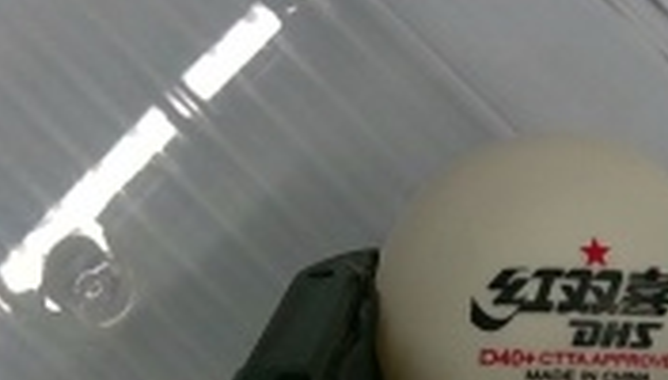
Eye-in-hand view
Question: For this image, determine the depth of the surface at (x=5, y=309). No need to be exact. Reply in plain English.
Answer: Its depth is about 167 millimeters.

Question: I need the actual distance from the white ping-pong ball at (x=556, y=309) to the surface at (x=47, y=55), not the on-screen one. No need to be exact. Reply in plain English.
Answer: Roughly 122 millimeters in a straight line.

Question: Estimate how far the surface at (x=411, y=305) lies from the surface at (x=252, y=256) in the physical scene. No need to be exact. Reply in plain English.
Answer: Just about 76 millimeters.

